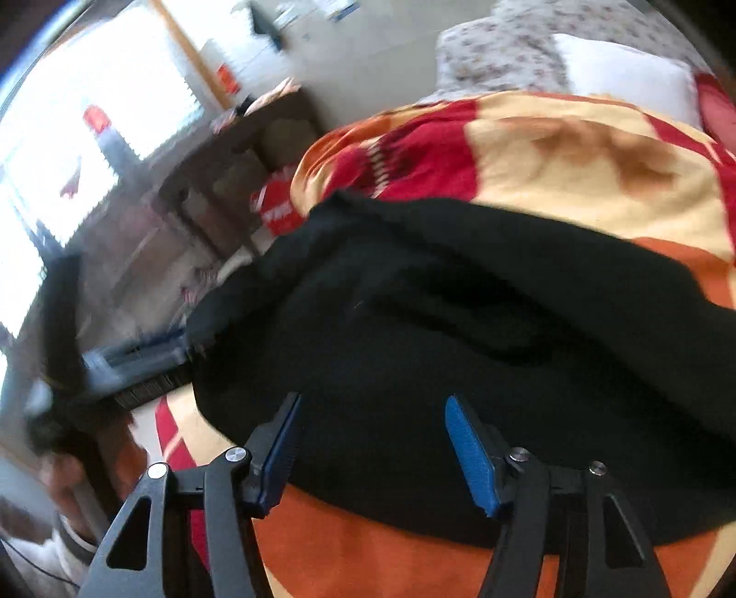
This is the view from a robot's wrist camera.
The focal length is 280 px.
Query: How far is the pants at (x=460, y=322) from where the picture was taken?
(A) 0.224 m
(B) 0.144 m
Result: B
Query: How far is the spot at (x=356, y=504) from where the picture was taken?
(A) 0.208 m
(B) 0.077 m
(C) 0.342 m
(D) 0.126 m
Result: D
Query: How far is the spot at (x=259, y=476) from where the picture was taken?
(A) 0.065 m
(B) 0.126 m
Result: A
Query: How far is the spot at (x=543, y=439) from where the picture was taken?
(A) 0.160 m
(B) 0.105 m
Result: B
Query: How far is the spot at (x=470, y=279) from where the picture was taken?
(A) 0.149 m
(B) 0.098 m
Result: A
Query: How far is the spot at (x=326, y=330) from where the picture was taken?
(A) 0.343 m
(B) 0.654 m
(C) 0.180 m
Result: C
Query: Figure out whether the spot at (x=462, y=97) or the spot at (x=591, y=387) is nearer the camera.
(A) the spot at (x=462, y=97)
(B) the spot at (x=591, y=387)
Result: B
Query: how far between the spot at (x=356, y=504) and the pants at (x=460, y=322)
(A) 0.052 m
(B) 0.235 m
(C) 0.024 m
(D) 0.111 m
Result: D
